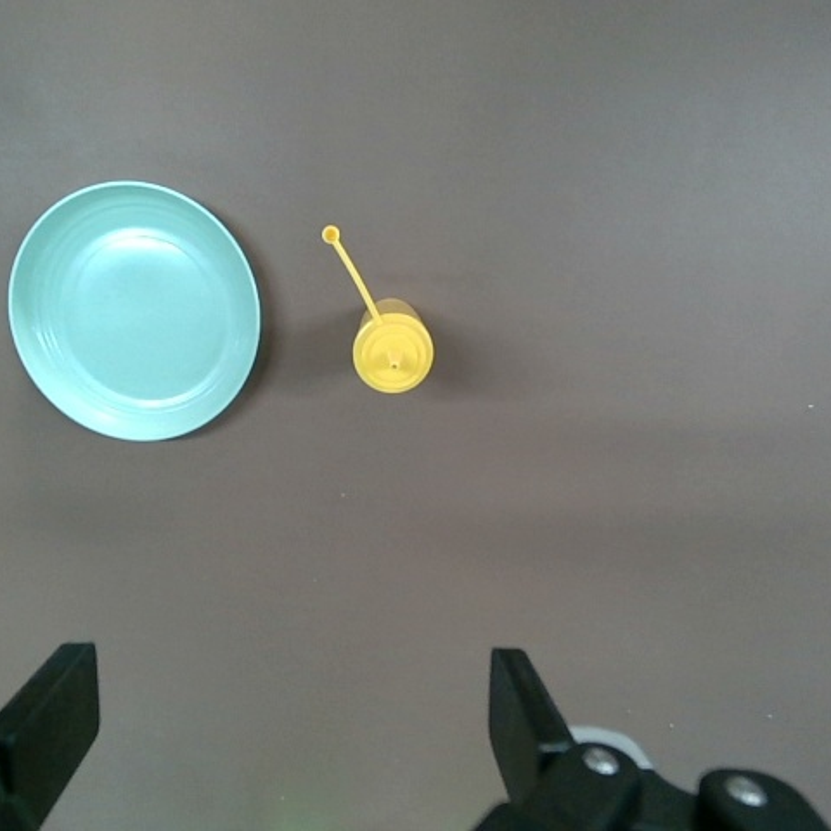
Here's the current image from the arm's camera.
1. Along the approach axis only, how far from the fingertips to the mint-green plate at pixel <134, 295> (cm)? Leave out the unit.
38.8
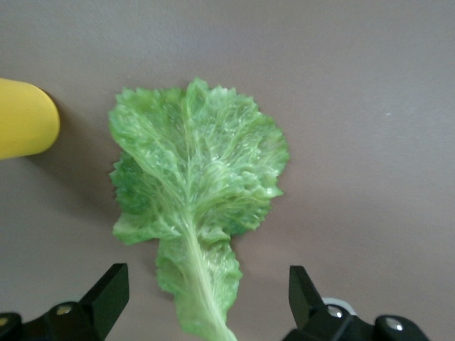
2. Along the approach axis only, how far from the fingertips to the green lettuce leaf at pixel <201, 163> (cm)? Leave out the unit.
1.4
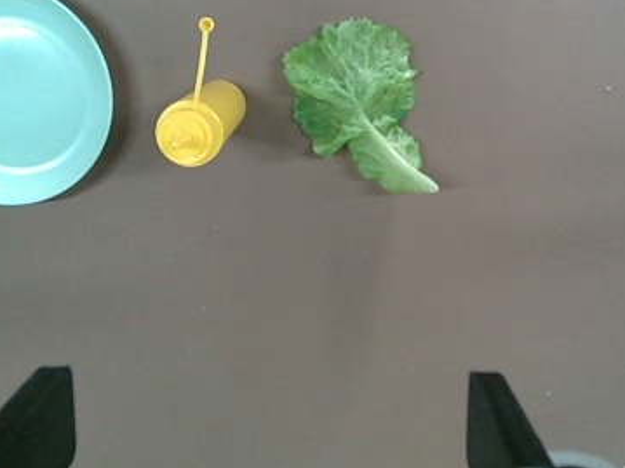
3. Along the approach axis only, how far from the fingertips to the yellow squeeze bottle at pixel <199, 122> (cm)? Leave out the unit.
30.5
